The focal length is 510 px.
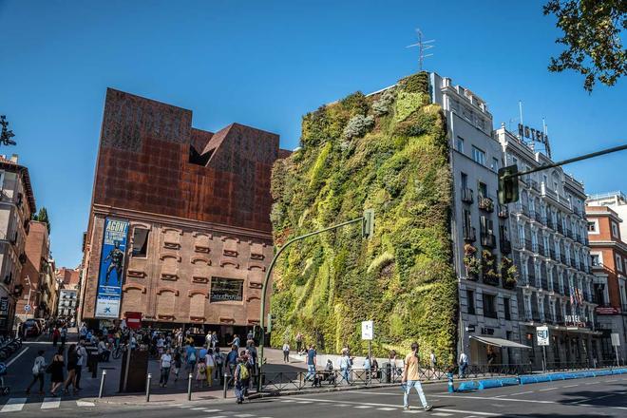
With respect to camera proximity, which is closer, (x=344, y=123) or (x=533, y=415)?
(x=533, y=415)

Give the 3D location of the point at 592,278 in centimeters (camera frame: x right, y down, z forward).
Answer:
(3147, 788, 5741)

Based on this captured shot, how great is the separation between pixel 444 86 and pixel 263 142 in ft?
81.6

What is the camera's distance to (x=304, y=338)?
140ft

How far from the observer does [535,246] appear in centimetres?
4625

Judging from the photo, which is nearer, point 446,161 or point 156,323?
point 446,161

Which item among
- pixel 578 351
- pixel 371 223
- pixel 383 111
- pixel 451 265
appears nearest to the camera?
pixel 371 223

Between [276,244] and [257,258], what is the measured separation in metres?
4.98

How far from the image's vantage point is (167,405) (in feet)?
57.3

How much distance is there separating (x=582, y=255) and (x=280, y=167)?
3506 cm

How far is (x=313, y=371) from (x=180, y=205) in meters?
31.5

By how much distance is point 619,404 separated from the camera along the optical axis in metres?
16.4

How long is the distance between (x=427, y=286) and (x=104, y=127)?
3434 centimetres

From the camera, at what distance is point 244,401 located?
18.6m

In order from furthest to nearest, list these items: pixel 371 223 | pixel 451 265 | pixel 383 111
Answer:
1. pixel 383 111
2. pixel 451 265
3. pixel 371 223

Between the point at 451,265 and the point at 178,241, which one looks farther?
the point at 178,241

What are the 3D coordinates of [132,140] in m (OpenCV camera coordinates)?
(-17.94, -6.83, 50.41)

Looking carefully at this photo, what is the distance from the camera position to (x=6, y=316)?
52.3 metres

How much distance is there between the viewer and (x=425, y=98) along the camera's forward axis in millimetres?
39438

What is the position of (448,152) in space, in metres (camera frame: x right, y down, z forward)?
(10.11, -4.22, 37.97)

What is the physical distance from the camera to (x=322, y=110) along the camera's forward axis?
4959 cm

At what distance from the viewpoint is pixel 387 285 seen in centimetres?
3709

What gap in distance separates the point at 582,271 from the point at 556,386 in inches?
1375
